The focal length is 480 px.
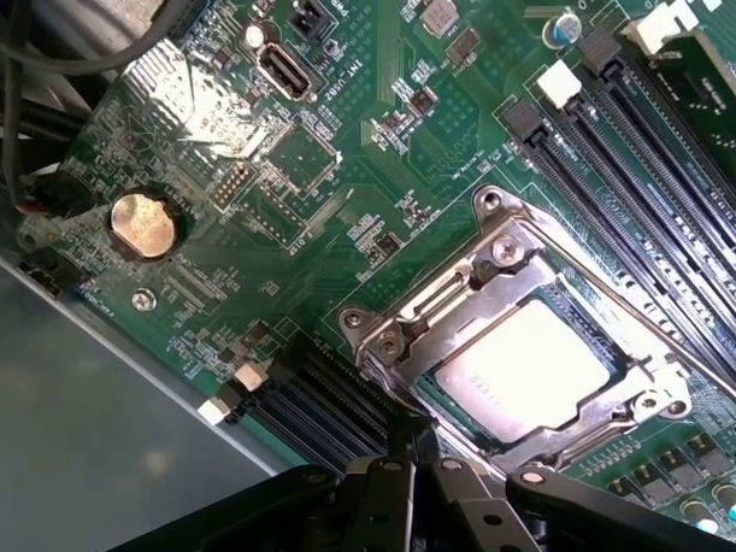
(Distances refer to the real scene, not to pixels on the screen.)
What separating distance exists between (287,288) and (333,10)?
80 millimetres

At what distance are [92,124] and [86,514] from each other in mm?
142

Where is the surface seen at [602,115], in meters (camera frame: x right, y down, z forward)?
(0.060, -0.041, 0.120)

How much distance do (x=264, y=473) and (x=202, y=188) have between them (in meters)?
0.104

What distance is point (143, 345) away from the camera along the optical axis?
6.61 inches

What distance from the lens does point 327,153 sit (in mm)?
134

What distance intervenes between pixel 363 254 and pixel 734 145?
9.5cm

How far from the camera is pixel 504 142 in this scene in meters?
0.128

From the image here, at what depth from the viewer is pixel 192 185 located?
142 millimetres

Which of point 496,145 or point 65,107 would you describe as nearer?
point 496,145

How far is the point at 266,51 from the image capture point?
113mm

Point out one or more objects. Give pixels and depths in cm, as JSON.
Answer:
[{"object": "green motherboard", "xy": [351, 171], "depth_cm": 13.6}]

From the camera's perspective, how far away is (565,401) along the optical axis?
0.490 ft

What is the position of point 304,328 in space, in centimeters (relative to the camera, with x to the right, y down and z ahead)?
(-2.1, 1.7, 15.8)

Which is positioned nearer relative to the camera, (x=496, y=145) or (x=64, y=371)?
(x=496, y=145)

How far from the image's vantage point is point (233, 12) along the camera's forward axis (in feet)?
0.403

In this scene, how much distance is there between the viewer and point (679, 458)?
0.159 metres
